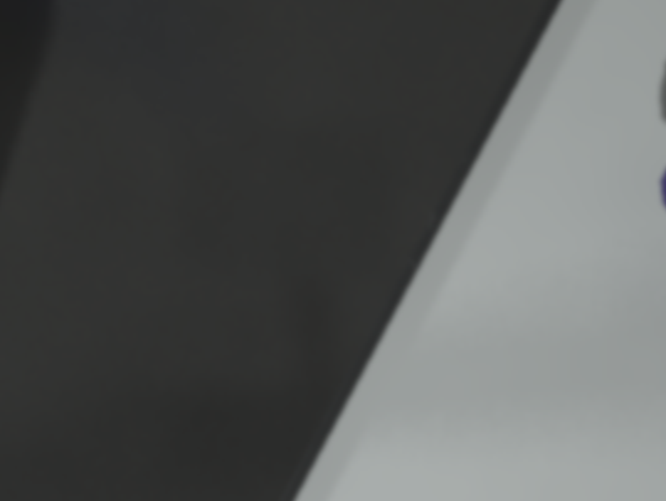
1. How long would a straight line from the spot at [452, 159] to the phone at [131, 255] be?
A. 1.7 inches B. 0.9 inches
A.
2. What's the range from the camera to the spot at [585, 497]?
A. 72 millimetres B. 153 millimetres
B.
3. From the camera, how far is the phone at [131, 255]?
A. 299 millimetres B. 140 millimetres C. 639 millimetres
B.
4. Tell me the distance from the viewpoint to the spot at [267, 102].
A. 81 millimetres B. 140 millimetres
B.
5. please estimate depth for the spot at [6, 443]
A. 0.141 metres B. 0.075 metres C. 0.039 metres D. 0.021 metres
A.
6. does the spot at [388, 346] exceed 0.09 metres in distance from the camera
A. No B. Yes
B.
